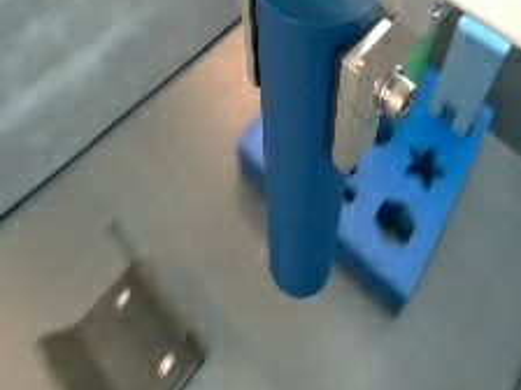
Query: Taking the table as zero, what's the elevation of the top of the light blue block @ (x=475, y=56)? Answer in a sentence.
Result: Measured up from the table, the highest point of the light blue block @ (x=475, y=56) is at 15.0cm.
